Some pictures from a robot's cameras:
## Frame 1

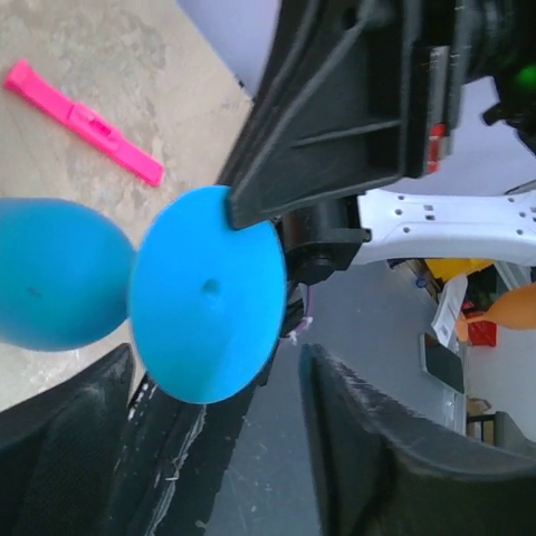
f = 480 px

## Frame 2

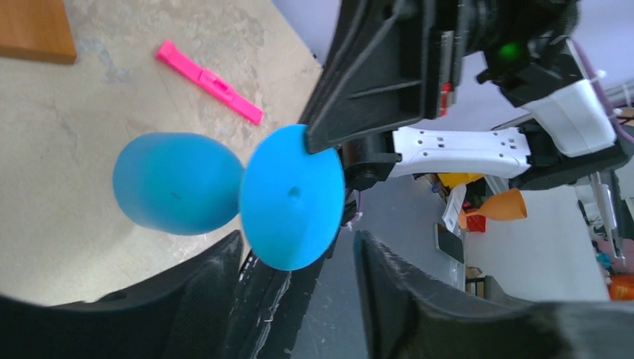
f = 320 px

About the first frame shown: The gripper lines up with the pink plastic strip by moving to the left.
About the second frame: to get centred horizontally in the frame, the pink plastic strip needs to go right.
